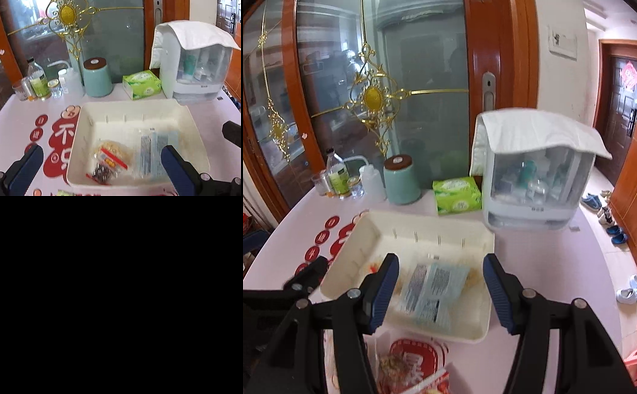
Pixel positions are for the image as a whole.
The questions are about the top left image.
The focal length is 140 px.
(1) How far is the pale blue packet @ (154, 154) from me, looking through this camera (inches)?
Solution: 12.3
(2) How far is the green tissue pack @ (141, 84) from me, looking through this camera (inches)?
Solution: 20.0
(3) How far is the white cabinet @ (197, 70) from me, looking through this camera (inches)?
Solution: 16.6
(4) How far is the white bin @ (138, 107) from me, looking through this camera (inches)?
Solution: 16.3
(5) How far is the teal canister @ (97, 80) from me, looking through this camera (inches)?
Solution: 19.7
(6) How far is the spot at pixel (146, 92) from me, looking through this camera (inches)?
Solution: 20.4
